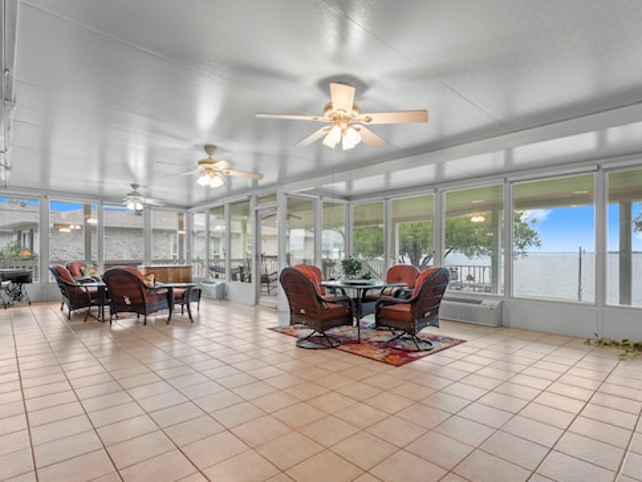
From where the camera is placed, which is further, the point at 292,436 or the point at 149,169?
the point at 149,169

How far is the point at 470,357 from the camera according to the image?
12.9 feet

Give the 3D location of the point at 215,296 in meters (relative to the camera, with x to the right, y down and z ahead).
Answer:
(-2.53, 1.36, 9.20)

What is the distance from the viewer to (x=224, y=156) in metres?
5.42

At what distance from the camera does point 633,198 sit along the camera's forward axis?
460cm

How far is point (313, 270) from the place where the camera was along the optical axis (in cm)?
575

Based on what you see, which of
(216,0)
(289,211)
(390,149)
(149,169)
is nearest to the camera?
(216,0)

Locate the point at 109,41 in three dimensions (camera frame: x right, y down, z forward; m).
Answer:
(-1.38, -1.30, 2.57)

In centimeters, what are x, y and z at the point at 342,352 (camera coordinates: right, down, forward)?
(26, 128, 421)

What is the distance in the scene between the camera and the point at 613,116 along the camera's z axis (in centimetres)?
328

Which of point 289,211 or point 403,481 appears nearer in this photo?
point 403,481

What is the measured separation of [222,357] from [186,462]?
2.05 meters

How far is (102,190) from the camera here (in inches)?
338

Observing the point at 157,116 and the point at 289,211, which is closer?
the point at 157,116

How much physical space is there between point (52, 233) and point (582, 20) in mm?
10304

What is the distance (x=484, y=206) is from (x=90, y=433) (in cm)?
598

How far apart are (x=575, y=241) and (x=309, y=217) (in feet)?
15.9

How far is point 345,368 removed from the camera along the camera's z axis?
3.62m

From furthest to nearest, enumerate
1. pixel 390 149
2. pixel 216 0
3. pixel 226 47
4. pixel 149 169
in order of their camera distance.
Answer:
pixel 149 169
pixel 390 149
pixel 226 47
pixel 216 0

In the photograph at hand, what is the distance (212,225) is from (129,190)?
7.08 ft

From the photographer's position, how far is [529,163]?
5.17 meters

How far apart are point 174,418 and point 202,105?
2694 millimetres

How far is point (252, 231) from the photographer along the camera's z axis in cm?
830
